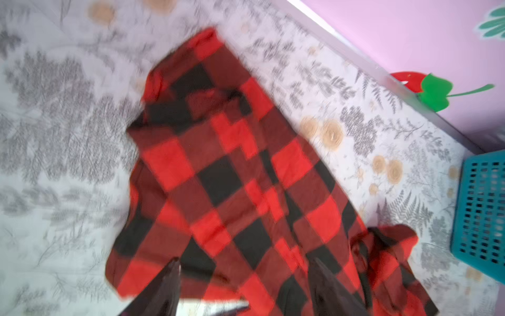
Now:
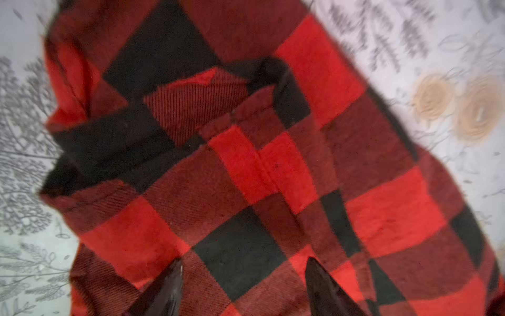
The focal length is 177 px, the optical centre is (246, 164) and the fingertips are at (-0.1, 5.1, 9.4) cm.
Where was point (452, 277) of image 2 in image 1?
[319, 196]
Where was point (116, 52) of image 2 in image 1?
[176, 78]
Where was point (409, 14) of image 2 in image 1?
[292, 91]
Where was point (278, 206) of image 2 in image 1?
[239, 154]
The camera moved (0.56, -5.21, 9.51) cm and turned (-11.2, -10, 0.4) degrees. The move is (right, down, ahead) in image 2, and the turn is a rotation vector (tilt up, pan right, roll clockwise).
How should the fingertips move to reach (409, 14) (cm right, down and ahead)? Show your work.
Match in image 1: (292, 91)
Lens distortion: small
Without the rotation = (292, 91) rotated by (11.2, 10, -0.4) degrees = (334, 39)
Disparity in x = 334 - 409 = -75 px
Pixels from centre = 334 - 246 = 88 px
Depth = (focal length * move right - pixels from centre * move ahead) / disparity = (177 * 0.56 - 88 * 9.51) / (-75) = (99.12 - 836.88) / (-75) = -737.76 / (-75) = 9.8 cm
Right of the camera ~ 9.1 cm
Down from the camera ~ -7.8 cm
From the fingertips = (right, down, depth) - fingertips = (9.1, -7.8, 9.8) - (-0.1, 5.1, 9.4) = (9.2, -12.9, 0.4) cm
Is that point where the fingertips would close? no
